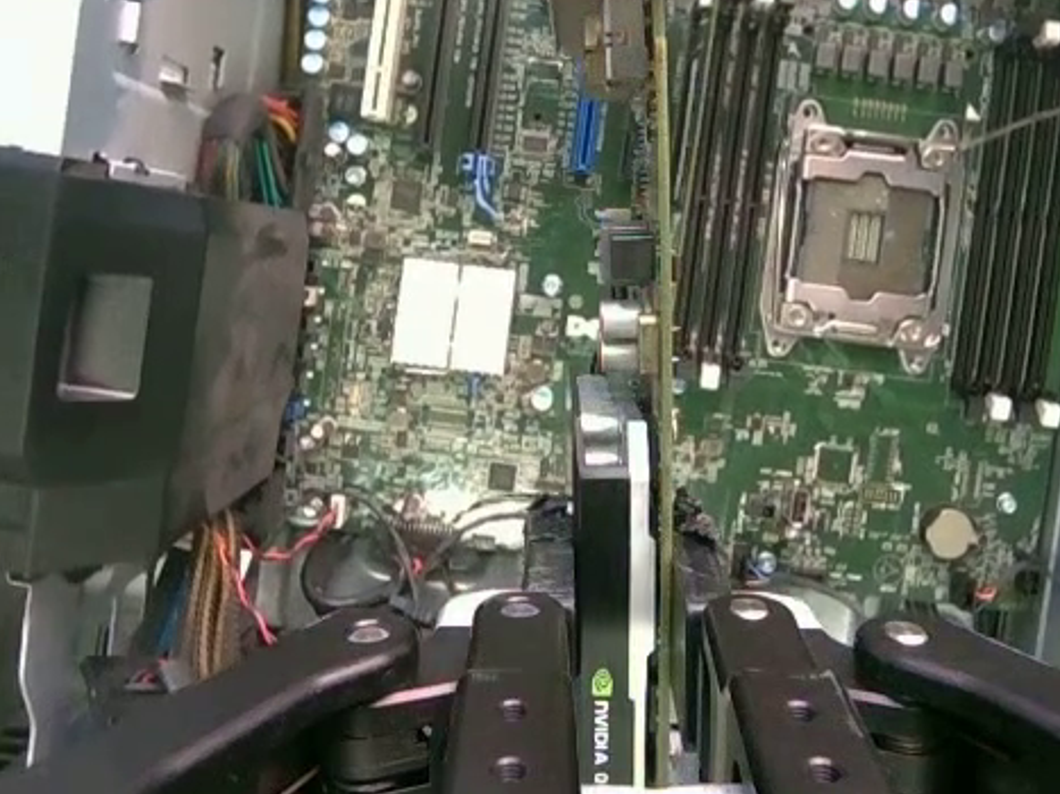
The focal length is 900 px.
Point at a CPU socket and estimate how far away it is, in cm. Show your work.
Location: (865, 209)
Opposite edges: (849, 341), (876, 134)
Apparent size = √((876 − 849)² + (341 − 134)²) = 209 px
Actual size ≈ 8.3 cm
Distance = focal length × actual size / apparent size = 900 × 8.3 / 209 = 35.7 cm
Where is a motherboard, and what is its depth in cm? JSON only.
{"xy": [886, 35], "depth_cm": 35.8}
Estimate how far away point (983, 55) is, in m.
0.360
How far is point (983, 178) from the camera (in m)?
0.357
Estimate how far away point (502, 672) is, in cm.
8.9
